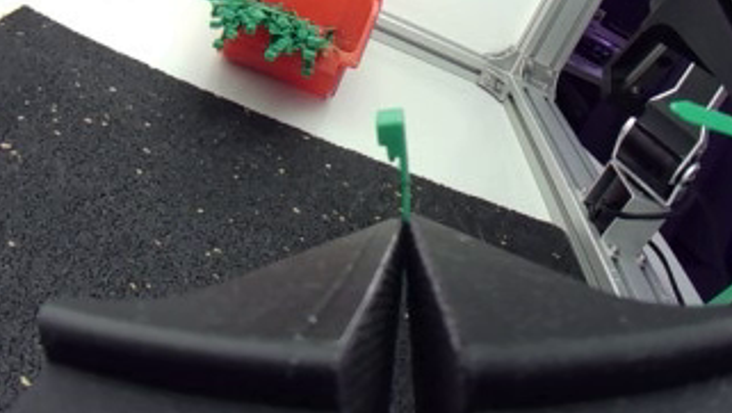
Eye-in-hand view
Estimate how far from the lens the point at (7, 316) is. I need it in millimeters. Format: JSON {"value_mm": 209}
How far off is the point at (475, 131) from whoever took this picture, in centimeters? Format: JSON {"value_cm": 64.5}
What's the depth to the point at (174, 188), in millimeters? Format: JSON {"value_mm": 333}
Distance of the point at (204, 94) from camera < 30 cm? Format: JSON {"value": false}
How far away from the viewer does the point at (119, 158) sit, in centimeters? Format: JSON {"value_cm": 32.7}
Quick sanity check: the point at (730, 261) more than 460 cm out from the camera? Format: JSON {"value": false}
